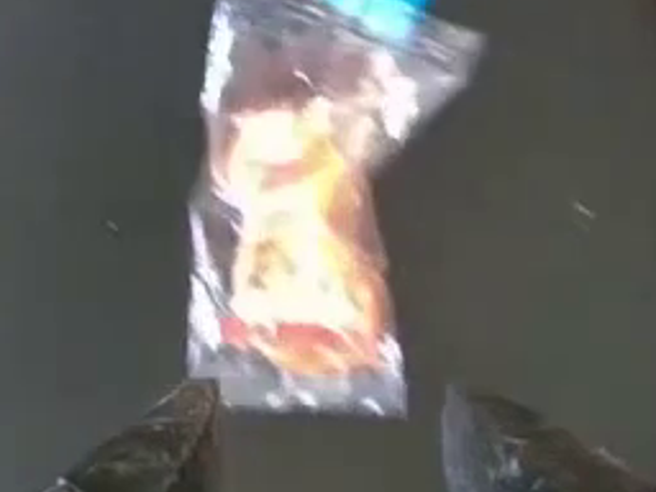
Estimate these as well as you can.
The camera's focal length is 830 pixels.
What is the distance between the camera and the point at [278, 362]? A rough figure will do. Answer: I'd estimate 16 cm.
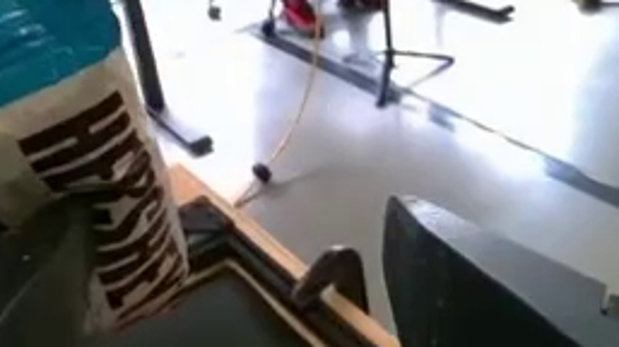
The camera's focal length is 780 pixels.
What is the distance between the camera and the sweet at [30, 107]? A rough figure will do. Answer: I'd estimate 10 cm.
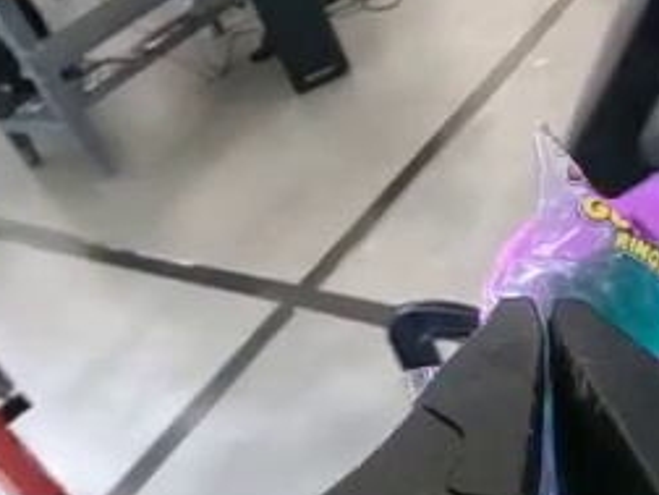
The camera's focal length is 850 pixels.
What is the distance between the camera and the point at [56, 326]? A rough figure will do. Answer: I'd estimate 276 cm.
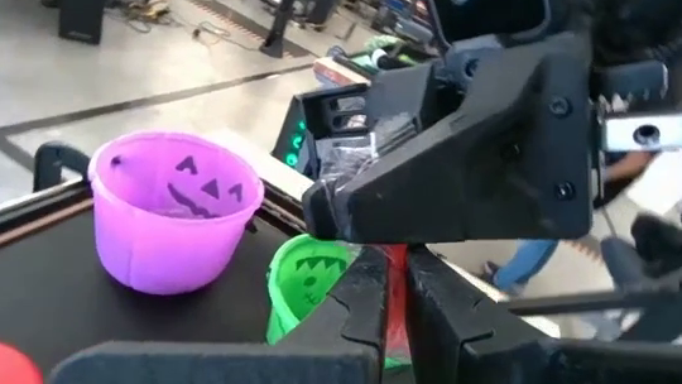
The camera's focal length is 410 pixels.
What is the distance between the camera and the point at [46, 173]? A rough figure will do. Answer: I'd estimate 57 cm.
